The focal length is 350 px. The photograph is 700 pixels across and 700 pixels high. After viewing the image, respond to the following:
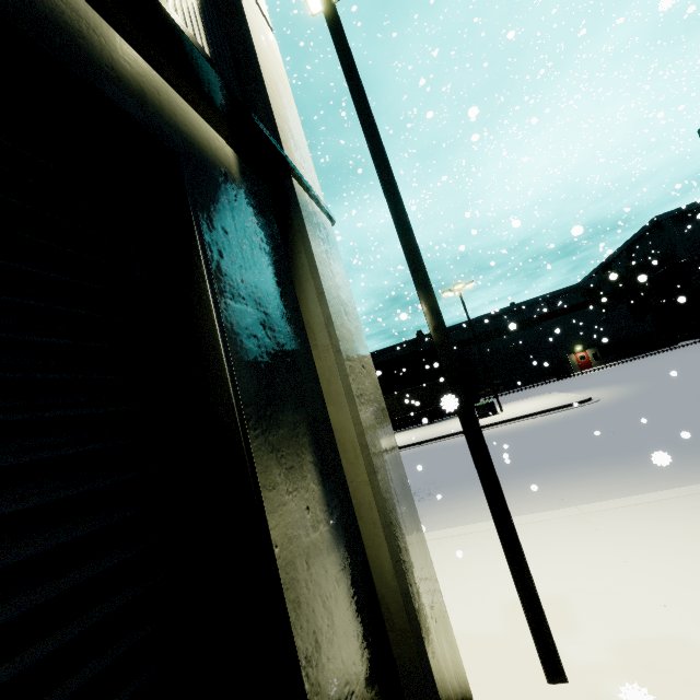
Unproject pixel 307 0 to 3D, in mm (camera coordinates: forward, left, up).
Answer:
(5941, 715, 5932)

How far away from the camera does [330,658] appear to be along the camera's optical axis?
64.6 inches

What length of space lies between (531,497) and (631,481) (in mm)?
2098

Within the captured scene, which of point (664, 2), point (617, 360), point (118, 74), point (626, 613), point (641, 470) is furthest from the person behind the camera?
point (617, 360)

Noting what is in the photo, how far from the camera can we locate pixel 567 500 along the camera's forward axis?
7762 millimetres

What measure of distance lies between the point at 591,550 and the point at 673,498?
7.14ft

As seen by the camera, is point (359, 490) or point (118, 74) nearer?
point (118, 74)

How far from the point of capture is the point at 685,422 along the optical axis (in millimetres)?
10992

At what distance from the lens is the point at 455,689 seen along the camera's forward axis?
101 inches

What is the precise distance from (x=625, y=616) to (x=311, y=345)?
447 centimetres

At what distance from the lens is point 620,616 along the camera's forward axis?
3760 millimetres

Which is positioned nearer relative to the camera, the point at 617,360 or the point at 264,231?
the point at 264,231

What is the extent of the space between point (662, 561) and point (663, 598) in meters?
0.81

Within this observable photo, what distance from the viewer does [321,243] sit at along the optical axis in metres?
3.07

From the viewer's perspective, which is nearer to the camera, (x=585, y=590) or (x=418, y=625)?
(x=418, y=625)

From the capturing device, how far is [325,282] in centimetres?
280

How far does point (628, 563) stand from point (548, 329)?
156 feet

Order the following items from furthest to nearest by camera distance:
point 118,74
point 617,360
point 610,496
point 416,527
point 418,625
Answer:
point 617,360 → point 610,496 → point 416,527 → point 418,625 → point 118,74

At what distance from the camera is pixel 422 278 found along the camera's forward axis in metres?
3.88

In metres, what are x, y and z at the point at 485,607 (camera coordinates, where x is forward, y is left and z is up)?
(4.54, -1.75, -3.34)

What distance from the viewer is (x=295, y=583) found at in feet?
5.18

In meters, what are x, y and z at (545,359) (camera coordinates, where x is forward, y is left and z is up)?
(46.03, -25.68, -1.22)

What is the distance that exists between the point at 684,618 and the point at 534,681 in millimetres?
1694
